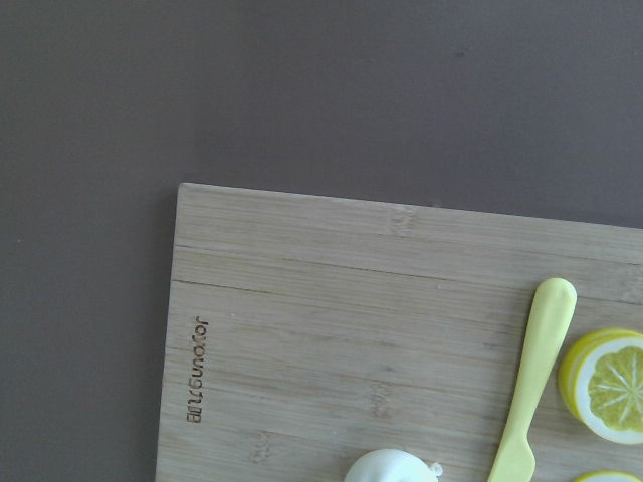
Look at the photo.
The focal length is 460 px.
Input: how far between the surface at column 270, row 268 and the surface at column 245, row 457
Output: around 12.6 cm
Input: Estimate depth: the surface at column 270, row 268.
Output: around 29.6 cm
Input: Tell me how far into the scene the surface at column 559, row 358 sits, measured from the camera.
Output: around 27.0 cm
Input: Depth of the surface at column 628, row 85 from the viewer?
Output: around 27.4 cm
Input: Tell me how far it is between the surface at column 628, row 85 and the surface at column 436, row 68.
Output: around 11.2 cm
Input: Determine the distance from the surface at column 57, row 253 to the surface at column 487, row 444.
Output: around 31.4 cm
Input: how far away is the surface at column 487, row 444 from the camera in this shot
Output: around 28.1 cm
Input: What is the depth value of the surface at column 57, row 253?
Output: around 33.0 cm
